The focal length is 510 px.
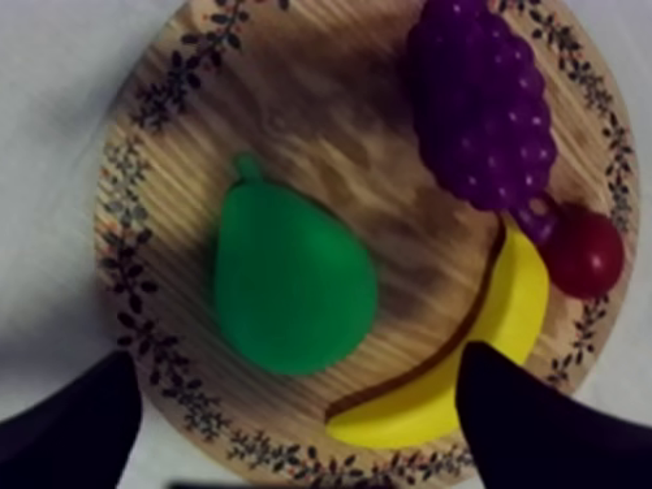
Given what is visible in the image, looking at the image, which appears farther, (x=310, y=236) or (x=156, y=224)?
(x=156, y=224)

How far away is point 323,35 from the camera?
21.4 centimetres

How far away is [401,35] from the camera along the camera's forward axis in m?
0.223

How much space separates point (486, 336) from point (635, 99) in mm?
179

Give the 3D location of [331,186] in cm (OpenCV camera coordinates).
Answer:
(0.2, -2.6, 23.0)

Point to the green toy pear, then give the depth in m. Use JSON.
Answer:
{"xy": [290, 280], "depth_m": 0.181}

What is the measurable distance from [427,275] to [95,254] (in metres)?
0.160

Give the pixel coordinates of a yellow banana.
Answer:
(499, 346)

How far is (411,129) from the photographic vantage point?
0.235m

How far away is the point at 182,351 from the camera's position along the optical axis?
0.219 m

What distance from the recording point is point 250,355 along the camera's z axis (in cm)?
18.9

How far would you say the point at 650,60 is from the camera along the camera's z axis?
0.858 ft

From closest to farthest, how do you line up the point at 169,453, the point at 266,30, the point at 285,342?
the point at 285,342
the point at 266,30
the point at 169,453

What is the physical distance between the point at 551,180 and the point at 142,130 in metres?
0.208

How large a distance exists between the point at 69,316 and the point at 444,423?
186mm

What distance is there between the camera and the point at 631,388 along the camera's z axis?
31.0 centimetres

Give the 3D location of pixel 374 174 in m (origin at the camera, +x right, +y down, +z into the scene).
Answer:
(0.022, -0.033, 0.234)

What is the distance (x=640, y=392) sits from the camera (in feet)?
1.032

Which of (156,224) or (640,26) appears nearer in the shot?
(156,224)

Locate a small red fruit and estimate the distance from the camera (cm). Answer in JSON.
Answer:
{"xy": [583, 250], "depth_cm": 22.9}
